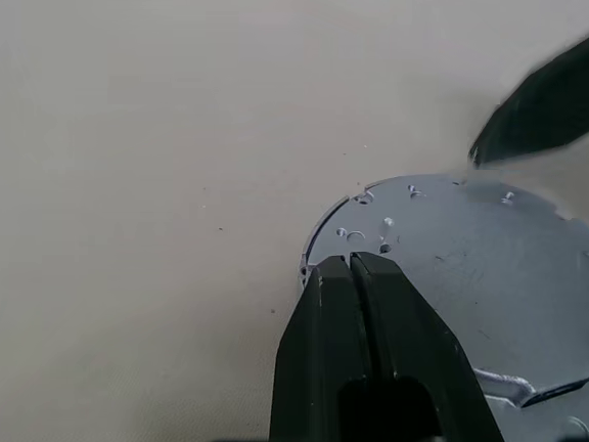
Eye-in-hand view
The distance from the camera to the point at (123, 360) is twelve centimetres.
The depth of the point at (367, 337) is seven centimetres.
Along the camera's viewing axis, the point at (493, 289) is eleven centimetres out.
